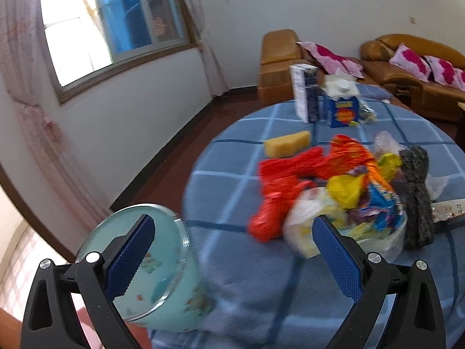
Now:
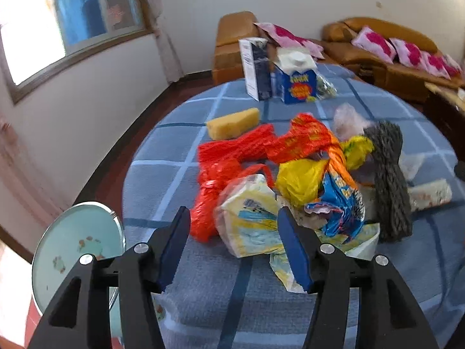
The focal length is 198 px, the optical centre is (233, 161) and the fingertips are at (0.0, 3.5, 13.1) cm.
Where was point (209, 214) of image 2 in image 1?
[273, 220]
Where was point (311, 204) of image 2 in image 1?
[363, 209]
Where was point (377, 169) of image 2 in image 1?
[408, 187]
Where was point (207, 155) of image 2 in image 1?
[267, 170]
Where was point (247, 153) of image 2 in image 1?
[300, 170]
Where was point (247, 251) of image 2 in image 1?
[315, 252]
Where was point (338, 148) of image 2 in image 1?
[374, 162]
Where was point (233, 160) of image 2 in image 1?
[291, 177]
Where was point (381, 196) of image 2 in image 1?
[411, 209]
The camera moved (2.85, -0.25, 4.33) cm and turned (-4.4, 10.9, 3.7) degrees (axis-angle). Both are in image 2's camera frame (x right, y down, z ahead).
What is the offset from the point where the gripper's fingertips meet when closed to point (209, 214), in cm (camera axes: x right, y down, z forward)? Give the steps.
Same point in image 1: (273, 220)
Lens distortion: too large to triangulate
Estimated depth ≈ 17.2 cm
Right of the camera = (x - centre x) · depth / focal length = (209 - 233) · 17.2 / 198 = -2.1 cm
Down from the camera = (y - centre y) · depth / focal length = (214 - 161) · 17.2 / 198 = 4.6 cm
Offset = (right, down, depth) - fingertips = (-2.1, 4.6, 17.2) - (0.0, 3.5, 13.1) = (-2.1, 1.1, 4.1) cm
Between the fingers? no
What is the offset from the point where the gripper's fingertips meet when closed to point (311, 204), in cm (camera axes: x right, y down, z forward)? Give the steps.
Same point in image 1: (363, 209)
Lens distortion: too large to triangulate
Estimated depth ≈ 14.9 cm
Right of the camera ≈ 6.4 cm
Down from the camera ≈ 3.5 cm
Offset = (right, down, depth) - fingertips = (6.4, 3.5, 14.9) - (0.0, 3.5, 13.1) = (6.4, 0.0, 1.8) cm
Between the fingers? no
